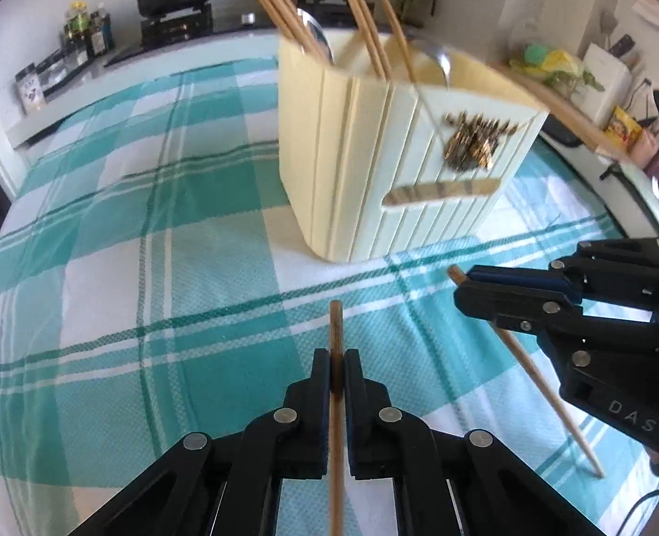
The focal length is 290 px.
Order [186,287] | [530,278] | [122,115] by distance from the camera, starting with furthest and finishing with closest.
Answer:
1. [122,115]
2. [186,287]
3. [530,278]

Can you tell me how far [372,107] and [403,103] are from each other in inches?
0.51

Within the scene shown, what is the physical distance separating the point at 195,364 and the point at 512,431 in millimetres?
199

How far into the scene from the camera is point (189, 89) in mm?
361

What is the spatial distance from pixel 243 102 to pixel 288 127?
21.2 cm

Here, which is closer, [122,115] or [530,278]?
[530,278]

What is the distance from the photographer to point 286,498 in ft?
0.37

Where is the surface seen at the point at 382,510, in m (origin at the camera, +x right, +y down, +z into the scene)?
(0.027, 0.125, 0.111)

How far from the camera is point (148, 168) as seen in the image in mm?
243

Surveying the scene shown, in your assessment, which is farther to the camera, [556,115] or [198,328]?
[556,115]

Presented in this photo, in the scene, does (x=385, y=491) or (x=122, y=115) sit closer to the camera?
(x=385, y=491)

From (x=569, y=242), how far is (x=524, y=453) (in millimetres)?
239

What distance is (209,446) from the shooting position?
0.204 feet

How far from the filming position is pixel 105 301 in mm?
161

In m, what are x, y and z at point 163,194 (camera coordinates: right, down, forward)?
(-0.145, -0.066, 0.222)

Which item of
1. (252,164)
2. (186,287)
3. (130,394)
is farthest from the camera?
(252,164)

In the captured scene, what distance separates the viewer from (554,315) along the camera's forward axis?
85 millimetres

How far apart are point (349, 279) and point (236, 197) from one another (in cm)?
11.5

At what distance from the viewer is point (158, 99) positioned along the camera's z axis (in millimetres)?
343

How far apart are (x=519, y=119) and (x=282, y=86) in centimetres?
15.0

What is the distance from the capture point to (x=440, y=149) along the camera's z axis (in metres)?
0.13

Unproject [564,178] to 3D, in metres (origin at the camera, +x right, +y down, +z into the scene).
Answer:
(0.363, -0.145, 0.329)

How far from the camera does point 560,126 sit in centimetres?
33.7
